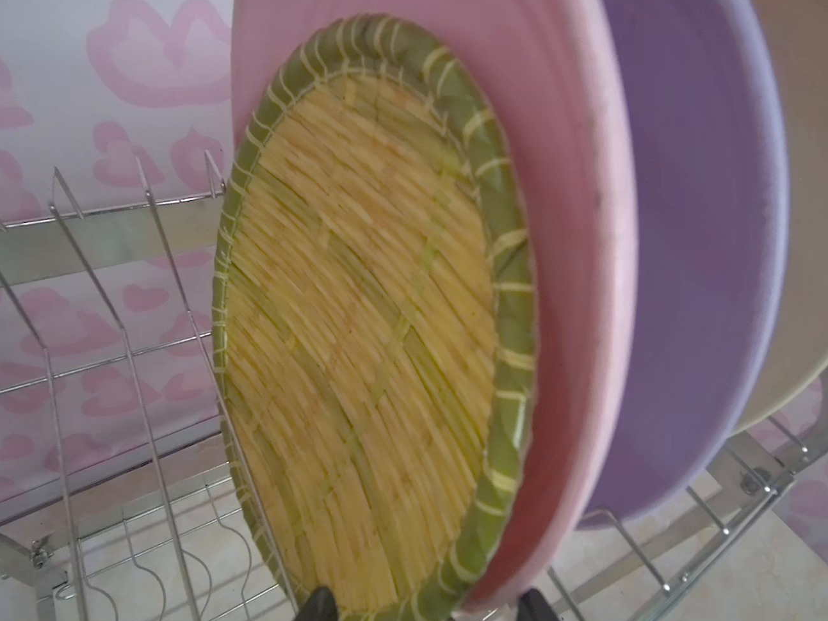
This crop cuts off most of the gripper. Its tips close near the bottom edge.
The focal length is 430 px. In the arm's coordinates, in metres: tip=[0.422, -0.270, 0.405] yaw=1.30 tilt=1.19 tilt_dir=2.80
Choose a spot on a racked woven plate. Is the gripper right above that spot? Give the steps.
Racked woven plate: at (373, 278)
Going straight down, the gripper lands at: (426, 609)
Gap right in the image ≈ -0.021 m
Gap up in the image ≈ 0.078 m
Image right, in the arm's axes = (cos(yaw), sin(yaw)) = (cos(1.30), sin(1.30)) = (0.267, 0.964)
Image up, in the arm's axes = (-sin(yaw), cos(yaw)) = (-0.964, 0.267)
Move = gap right × image right + gap up × image up = -0.021 × (0.267, 0.964) + 0.078 × (-0.964, 0.267) = (-0.081, 0.001) m
Target = tip + move = (0.422, -0.270) + (-0.081, 0.001) = (0.341, -0.269) m
Distance to move = √((-0.081)² + 0.001²) = 0.081 m
Lined up (within 0.02 m)? 0.081 ≥ 0.02, so no
